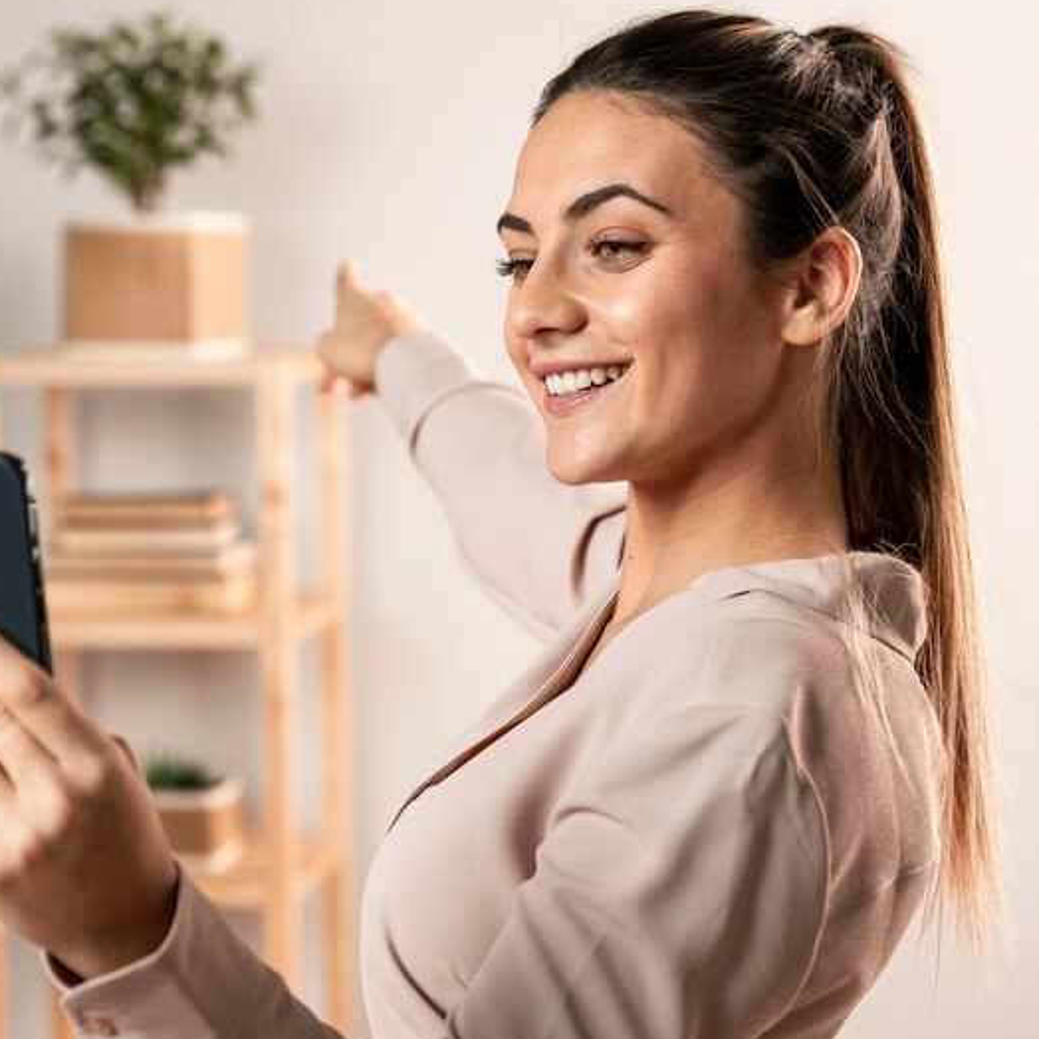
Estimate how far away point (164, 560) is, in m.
2.623
